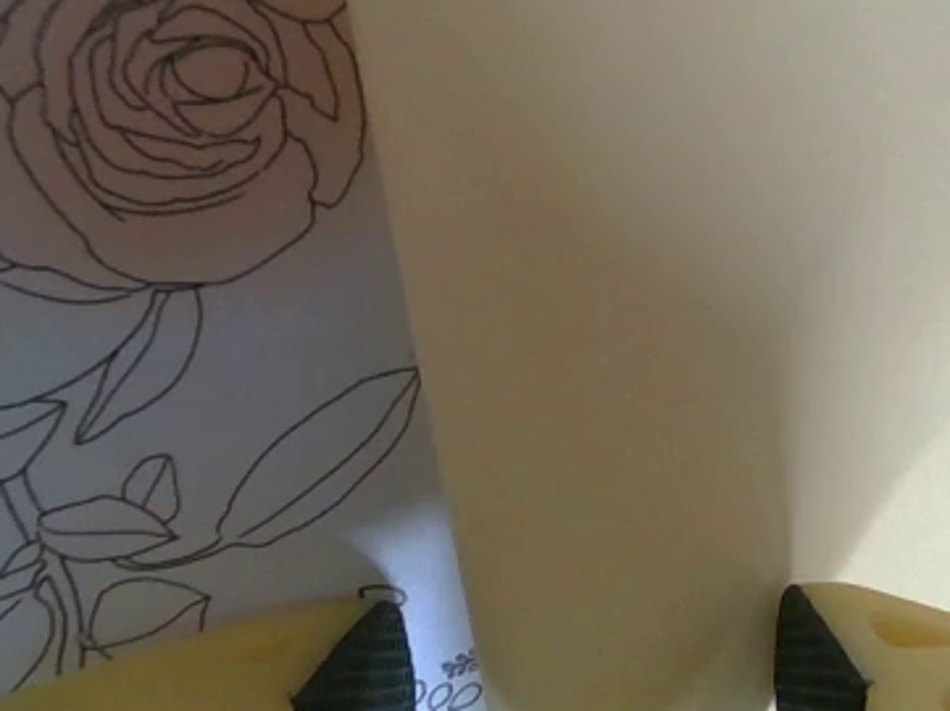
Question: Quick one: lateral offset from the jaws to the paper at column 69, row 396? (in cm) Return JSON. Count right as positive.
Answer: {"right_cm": -3.7}

